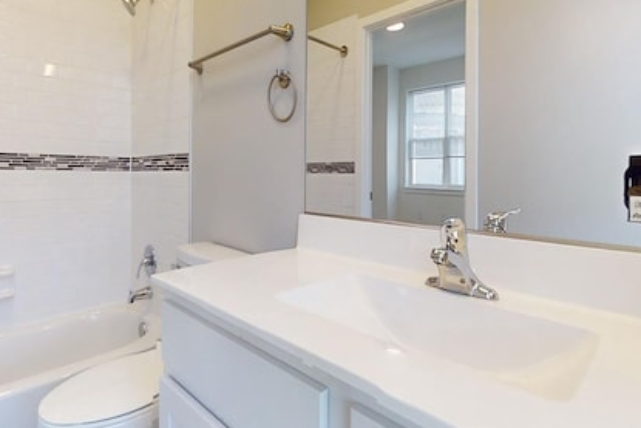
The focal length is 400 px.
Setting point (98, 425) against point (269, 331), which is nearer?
point (269, 331)

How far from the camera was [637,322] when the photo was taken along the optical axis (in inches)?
29.3

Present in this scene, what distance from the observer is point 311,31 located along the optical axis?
4.11ft

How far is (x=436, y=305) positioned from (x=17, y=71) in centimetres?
214

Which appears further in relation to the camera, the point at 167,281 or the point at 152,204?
the point at 152,204

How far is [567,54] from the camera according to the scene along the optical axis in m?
0.83

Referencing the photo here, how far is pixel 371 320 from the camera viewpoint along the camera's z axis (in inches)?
36.6

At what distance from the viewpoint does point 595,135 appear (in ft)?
2.65

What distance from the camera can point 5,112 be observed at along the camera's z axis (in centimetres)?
173

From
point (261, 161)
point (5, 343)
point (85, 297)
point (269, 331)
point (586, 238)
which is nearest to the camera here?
point (269, 331)

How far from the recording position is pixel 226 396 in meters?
0.73

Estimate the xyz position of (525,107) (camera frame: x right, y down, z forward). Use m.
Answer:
(0.43, -0.24, 0.90)

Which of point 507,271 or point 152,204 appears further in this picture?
point 152,204

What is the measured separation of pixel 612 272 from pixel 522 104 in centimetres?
37

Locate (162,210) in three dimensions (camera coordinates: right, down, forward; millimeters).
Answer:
(-843, -21, 2025)

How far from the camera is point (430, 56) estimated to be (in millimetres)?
1024

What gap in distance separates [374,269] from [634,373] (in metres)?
0.56

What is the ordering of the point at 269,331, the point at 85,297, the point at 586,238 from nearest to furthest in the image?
the point at 269,331 < the point at 586,238 < the point at 85,297

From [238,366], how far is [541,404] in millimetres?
440

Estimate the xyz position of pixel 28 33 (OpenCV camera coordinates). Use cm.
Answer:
(-148, -91, 176)

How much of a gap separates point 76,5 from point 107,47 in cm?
25

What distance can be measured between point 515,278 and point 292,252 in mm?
597

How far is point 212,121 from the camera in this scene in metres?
1.67
